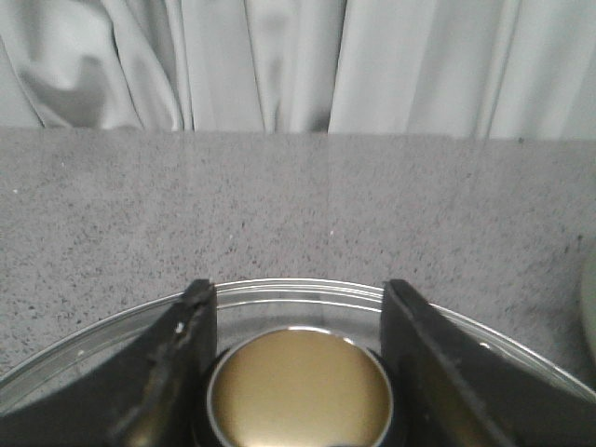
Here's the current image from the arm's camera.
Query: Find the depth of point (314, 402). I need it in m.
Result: Point (314, 402) sits 0.063 m from the camera.
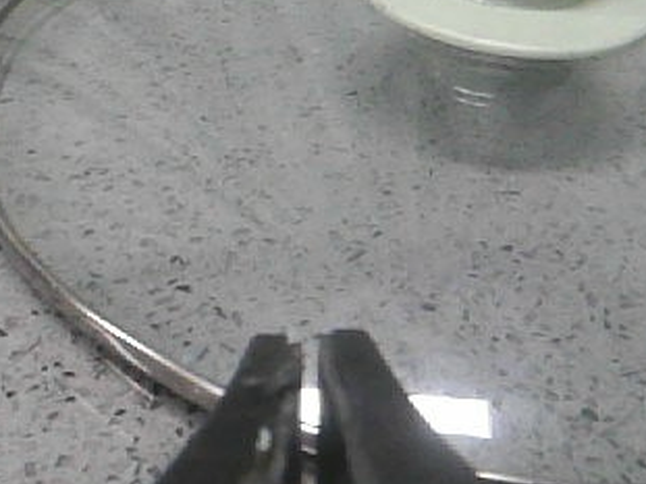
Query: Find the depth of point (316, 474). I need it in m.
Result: Point (316, 474) sits 0.114 m from the camera.
